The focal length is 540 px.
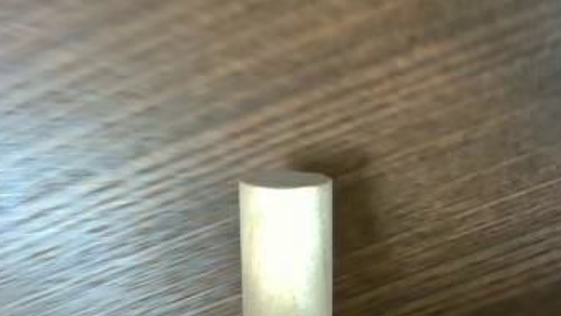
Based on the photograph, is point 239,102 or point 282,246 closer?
point 282,246

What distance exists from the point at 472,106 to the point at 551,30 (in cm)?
2.1

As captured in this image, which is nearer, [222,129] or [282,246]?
[282,246]

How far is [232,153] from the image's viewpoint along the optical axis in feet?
0.353

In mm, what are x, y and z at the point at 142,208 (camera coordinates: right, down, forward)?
(-28, 10, 110)

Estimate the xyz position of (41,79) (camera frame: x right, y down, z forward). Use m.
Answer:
(-0.048, -0.016, 0.110)

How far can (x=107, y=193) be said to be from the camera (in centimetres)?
11.0

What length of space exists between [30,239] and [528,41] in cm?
10.8

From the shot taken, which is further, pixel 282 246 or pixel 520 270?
pixel 520 270

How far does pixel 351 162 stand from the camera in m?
0.105

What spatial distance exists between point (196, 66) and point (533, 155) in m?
0.069

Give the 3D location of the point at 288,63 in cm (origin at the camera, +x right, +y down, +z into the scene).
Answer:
(0.2, -1.9, 10.6)

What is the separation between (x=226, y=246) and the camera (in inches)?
4.28

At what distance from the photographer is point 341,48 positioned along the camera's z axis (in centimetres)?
10.4

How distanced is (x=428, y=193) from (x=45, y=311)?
3.26 inches

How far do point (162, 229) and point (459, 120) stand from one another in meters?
0.063

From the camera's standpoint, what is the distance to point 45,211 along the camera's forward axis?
0.111 metres

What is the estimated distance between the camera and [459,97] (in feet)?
0.338

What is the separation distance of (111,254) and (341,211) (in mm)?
48

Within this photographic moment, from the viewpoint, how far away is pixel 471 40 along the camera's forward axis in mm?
102

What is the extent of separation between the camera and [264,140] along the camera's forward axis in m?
0.107
